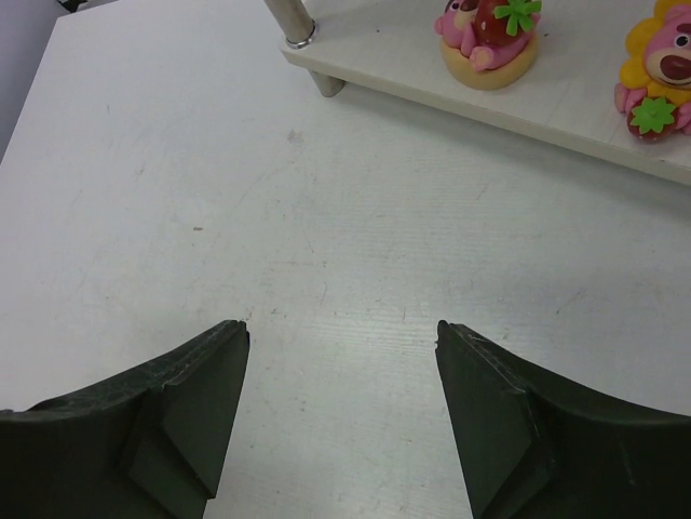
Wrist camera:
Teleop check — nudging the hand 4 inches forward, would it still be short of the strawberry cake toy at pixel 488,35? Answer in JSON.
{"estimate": true}
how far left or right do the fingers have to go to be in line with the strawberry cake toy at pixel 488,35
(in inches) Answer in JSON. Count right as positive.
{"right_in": 3.3}
